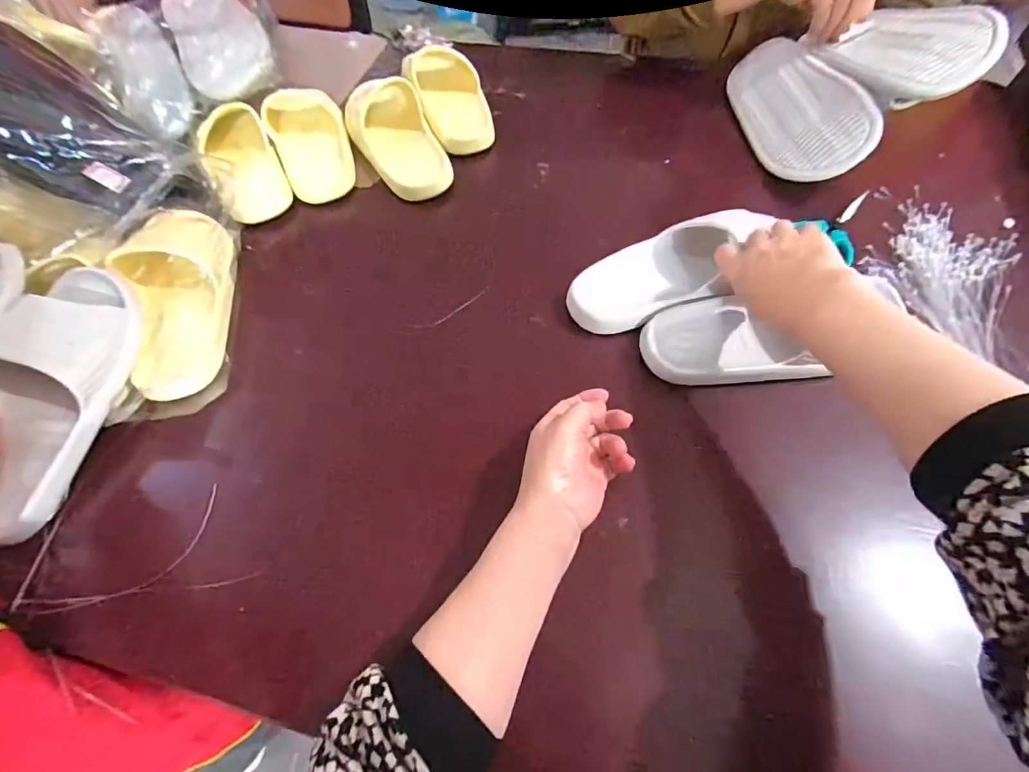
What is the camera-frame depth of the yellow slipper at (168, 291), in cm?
51.1
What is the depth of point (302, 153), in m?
0.630
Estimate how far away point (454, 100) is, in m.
0.660
